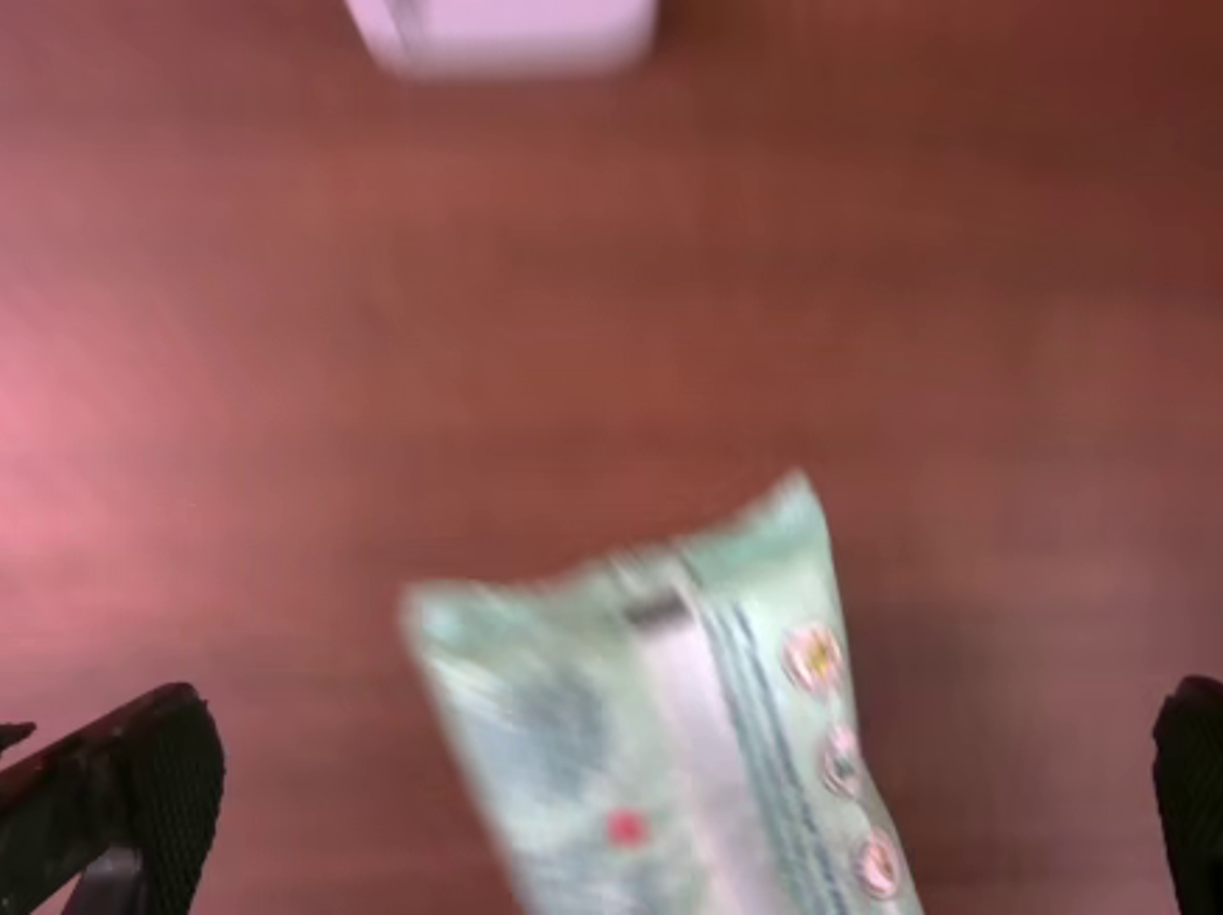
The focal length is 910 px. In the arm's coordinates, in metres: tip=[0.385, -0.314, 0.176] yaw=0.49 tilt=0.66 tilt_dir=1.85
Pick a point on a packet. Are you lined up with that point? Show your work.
Packet: at (639, 681)
Where the gripper would land if lowered straight down: (623, 671)
Offset right in the picture ≈ 0.003 m
Offset up in the picture ≈ -0.001 m
Picture right, in the arm's axes = (cos(yaw), sin(yaw)) = (cos(0.49), sin(0.49)) = (0.882, 0.471)
Picture up, in the arm's axes = (-sin(yaw), cos(yaw)) = (-0.471, 0.882)
Move = offset right × picture right + offset up × picture up = 0.003 × (0.882, 0.471) + (-0.001) × (-0.471, 0.882) = (0.003, 0.001) m
Goal = tip + move = (0.385, -0.314) + (0.003, 0.001) = (0.388, -0.313) m
Length of the move = √(0.003² + 0.001²) = 0.003 m
Lined up (within 0.02 m)? 0.003 < 0.02, so yes
